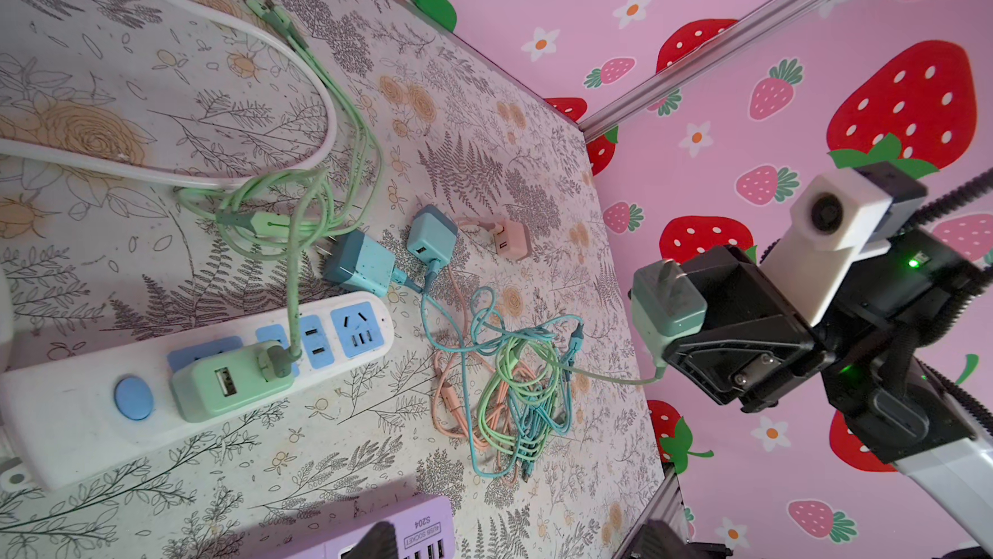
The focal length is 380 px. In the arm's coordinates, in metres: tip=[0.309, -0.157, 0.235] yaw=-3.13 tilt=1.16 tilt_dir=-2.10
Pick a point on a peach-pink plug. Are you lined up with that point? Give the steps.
Peach-pink plug: at (513, 239)
Going straight down, the gripper lands at: (243, 518)
Offset right in the image ≈ 0.203 m
Offset up in the image ≈ 0.289 m
Image right, in the arm's axes = (cos(yaw), sin(yaw)) = (cos(-3.13), sin(-3.13)) = (-1.000, -0.012)
Image up, in the arm's axes = (-sin(yaw), cos(yaw)) = (0.012, -1.000)
Move = offset right × image right + offset up × image up = 0.203 × (-1.000, -0.012) + 0.289 × (0.012, -1.000) = (-0.200, -0.291) m
New position = tip + move = (0.309, -0.157) + (-0.200, -0.291) = (0.109, -0.448) m
Length of the move = √((-0.200)² + (-0.291)²) = 0.353 m
Lined up (within 0.02 m)? 0.353 ≥ 0.02, so no
